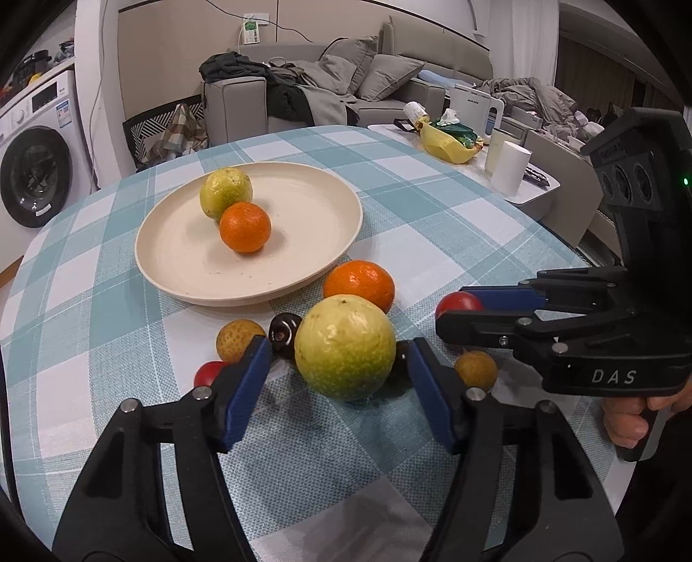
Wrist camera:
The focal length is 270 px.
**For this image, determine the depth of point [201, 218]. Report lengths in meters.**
0.230 meters

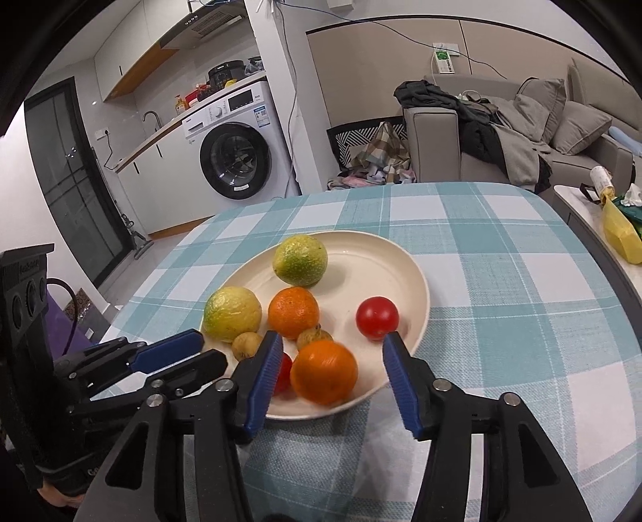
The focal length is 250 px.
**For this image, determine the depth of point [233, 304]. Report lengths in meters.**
0.181 meters

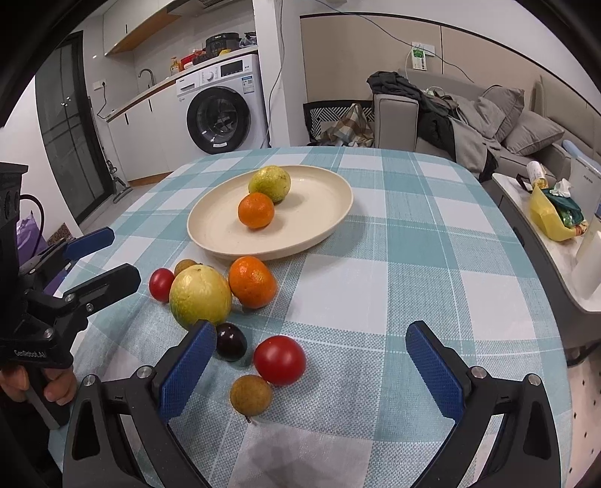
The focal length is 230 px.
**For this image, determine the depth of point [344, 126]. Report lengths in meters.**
1.415 meters

